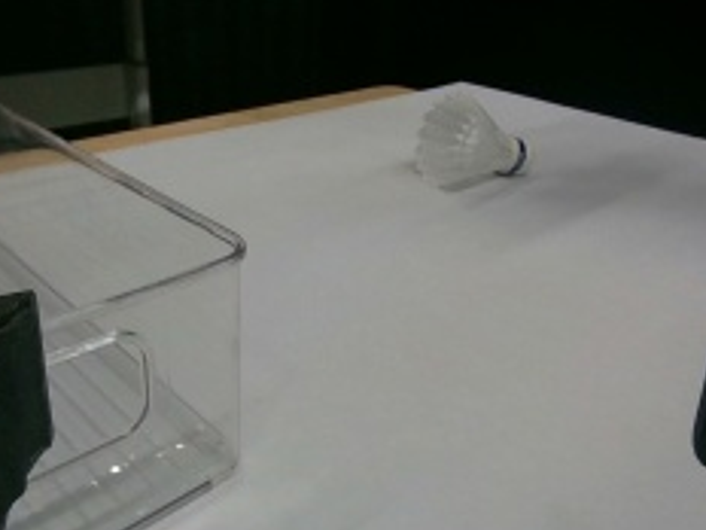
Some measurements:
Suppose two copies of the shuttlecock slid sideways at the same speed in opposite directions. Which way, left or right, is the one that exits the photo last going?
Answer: left
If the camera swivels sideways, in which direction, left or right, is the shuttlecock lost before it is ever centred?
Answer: left
